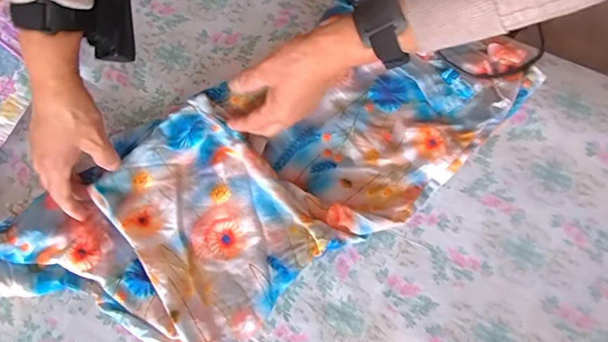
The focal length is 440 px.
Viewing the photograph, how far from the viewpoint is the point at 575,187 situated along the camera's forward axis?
0.53m

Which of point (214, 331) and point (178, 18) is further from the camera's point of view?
point (178, 18)

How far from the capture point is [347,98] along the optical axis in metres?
0.52

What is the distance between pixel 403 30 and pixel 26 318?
45.7 centimetres

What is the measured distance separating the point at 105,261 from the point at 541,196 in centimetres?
48.8

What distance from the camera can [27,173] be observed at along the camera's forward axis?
475 mm

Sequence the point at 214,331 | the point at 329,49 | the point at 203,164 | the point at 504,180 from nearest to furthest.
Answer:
the point at 329,49
the point at 214,331
the point at 203,164
the point at 504,180

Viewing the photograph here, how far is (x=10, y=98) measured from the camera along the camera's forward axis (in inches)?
17.71

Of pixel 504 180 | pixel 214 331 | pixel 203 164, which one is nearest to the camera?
pixel 214 331

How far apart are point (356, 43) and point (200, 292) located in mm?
279

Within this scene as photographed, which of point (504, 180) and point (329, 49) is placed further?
point (504, 180)

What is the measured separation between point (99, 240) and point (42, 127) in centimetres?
13.7

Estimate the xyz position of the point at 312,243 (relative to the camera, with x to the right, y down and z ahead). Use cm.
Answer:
(0.7, 7.5, 45.4)

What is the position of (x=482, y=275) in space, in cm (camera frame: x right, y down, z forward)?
(19.3, 11.4, 49.7)

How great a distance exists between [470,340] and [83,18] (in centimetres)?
48.5

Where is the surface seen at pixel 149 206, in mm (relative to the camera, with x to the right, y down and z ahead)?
(-167, 38, 455)

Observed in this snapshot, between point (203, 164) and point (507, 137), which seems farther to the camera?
point (507, 137)

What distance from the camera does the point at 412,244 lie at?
0.50 metres

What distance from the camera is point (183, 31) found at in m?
0.53

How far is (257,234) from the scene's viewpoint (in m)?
0.46

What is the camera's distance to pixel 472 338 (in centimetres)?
47.6

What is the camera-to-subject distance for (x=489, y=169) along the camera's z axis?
527mm

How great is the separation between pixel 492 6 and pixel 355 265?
0.29 m
